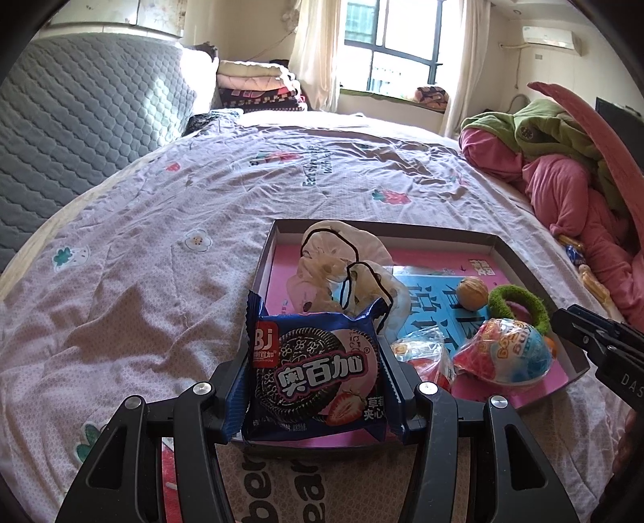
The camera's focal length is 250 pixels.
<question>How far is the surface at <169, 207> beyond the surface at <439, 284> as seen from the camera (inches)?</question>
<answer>By about 2.9 inches.</answer>
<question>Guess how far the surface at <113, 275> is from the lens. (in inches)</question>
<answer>8.0 inches.</answer>
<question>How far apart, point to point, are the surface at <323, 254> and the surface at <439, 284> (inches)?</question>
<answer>Around 5.2 inches, point to point.</answer>
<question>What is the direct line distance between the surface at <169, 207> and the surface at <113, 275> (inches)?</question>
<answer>roughly 5.9 inches</answer>
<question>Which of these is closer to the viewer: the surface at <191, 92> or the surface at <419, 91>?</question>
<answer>The surface at <191, 92> is closer.</answer>
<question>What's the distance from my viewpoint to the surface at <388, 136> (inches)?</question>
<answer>It's about 30.9 inches away.</answer>
